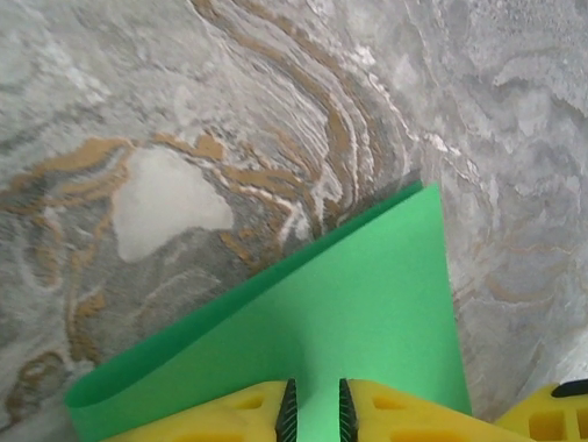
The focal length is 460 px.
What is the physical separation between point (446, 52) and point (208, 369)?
10.1 cm

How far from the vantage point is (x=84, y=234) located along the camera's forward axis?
71 mm

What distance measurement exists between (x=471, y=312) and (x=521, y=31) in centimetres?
9.3

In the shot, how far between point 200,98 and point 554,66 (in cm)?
14.2

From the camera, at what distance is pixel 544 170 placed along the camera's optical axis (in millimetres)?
161

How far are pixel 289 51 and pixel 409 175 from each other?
0.045 meters

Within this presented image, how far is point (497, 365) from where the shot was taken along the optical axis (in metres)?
0.149

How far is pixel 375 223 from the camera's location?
108 millimetres

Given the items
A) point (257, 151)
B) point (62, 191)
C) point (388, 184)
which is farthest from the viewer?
point (388, 184)

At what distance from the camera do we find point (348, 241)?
0.338ft

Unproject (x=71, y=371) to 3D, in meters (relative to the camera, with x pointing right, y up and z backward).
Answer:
(-0.035, -0.023, -0.071)

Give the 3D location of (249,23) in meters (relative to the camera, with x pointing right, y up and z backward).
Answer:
(-0.008, 0.037, -0.087)

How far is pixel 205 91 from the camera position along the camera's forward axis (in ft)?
0.270

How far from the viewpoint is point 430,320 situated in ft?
0.407

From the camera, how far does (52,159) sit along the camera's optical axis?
6.8 centimetres

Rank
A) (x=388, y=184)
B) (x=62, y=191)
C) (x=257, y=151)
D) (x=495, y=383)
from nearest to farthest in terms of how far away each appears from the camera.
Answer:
1. (x=62, y=191)
2. (x=257, y=151)
3. (x=388, y=184)
4. (x=495, y=383)

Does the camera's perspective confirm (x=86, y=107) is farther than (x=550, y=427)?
No

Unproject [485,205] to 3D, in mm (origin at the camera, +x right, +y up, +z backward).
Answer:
(59, 5, -139)

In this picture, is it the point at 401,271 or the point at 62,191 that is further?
the point at 401,271

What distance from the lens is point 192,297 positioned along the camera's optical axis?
3.25 inches

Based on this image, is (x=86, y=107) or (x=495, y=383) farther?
(x=495, y=383)

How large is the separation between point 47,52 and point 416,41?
0.086m
